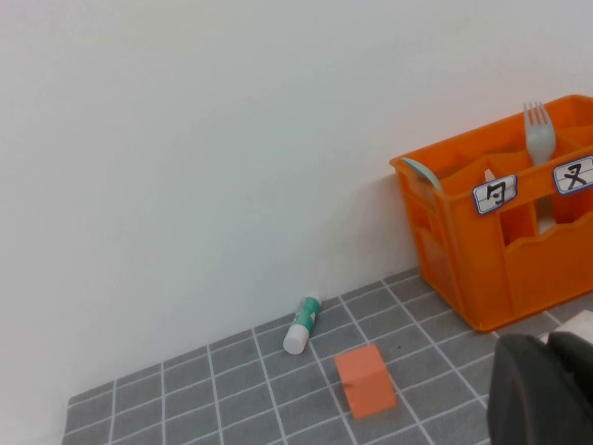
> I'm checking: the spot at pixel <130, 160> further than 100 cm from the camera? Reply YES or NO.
NO
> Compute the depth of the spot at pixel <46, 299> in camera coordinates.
60.7 cm
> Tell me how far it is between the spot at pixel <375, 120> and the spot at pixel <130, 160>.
23.9 cm
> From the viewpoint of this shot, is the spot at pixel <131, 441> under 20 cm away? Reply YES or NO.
NO
